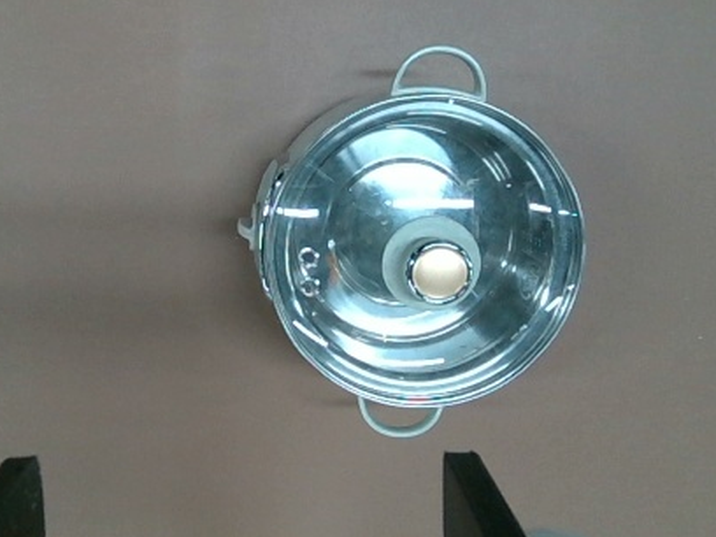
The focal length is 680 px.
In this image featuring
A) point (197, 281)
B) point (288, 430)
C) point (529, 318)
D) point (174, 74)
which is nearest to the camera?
point (529, 318)

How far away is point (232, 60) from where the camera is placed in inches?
23.29

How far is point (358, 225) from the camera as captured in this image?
56.9 cm

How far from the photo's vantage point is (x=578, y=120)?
63.7cm

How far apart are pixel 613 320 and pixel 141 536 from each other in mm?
516

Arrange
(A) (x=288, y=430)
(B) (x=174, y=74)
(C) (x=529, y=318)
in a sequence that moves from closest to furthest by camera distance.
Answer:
1. (C) (x=529, y=318)
2. (B) (x=174, y=74)
3. (A) (x=288, y=430)

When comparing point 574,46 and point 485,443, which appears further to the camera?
point 485,443

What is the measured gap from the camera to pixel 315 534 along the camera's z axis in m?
0.709

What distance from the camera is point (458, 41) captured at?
0.609m

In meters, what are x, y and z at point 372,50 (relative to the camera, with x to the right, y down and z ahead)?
(0.013, -0.197, 0.602)

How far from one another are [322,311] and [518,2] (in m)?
0.328

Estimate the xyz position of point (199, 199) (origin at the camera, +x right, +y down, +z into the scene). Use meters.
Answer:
(-0.147, -0.064, 0.618)

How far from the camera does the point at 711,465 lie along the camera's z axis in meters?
0.731

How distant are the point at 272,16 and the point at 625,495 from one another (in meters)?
0.585

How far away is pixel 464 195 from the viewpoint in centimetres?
58.4

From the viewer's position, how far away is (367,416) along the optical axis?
0.629 metres

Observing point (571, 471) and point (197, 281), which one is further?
point (571, 471)

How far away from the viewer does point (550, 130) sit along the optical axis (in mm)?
636

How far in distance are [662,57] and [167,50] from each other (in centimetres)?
44.8

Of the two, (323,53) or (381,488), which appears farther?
(381,488)

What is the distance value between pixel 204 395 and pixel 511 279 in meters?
0.311

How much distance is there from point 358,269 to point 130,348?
0.247 meters

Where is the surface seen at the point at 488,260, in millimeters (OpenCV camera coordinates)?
(108, -8, 580)
